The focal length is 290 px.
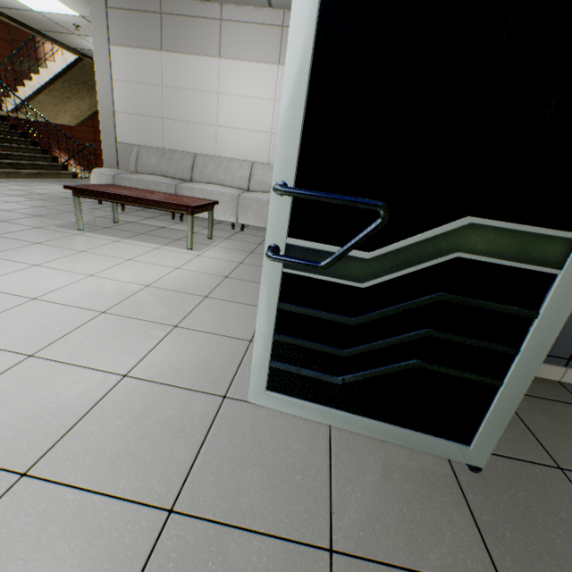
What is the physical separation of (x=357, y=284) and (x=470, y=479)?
2.97 feet

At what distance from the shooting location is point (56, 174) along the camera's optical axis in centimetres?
784

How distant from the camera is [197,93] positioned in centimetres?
494

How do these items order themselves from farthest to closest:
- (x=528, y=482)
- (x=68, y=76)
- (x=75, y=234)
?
(x=68, y=76), (x=75, y=234), (x=528, y=482)

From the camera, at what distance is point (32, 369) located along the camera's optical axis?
1347mm

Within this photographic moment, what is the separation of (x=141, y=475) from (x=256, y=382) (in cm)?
52

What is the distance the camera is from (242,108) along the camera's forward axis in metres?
4.93

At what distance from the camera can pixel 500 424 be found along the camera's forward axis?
1.09 m

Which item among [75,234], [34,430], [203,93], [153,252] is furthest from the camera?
[203,93]

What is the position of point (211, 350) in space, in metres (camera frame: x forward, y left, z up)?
(1.67, 0.43, -0.38)

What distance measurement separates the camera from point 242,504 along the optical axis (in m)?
0.93

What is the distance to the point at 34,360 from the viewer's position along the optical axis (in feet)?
4.60

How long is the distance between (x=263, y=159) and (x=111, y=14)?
332 cm

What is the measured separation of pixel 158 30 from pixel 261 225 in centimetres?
361

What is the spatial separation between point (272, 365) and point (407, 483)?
0.67 metres

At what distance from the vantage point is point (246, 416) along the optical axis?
1.26 m

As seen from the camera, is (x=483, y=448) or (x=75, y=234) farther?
(x=75, y=234)

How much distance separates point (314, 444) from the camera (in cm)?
118

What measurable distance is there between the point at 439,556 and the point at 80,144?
1090 centimetres

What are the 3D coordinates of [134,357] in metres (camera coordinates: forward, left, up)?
(1.52, 0.80, -0.38)

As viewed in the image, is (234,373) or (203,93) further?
(203,93)

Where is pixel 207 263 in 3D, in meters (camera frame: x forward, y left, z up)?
(3.08, 0.84, 0.25)

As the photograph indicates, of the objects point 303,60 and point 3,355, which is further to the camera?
point 3,355
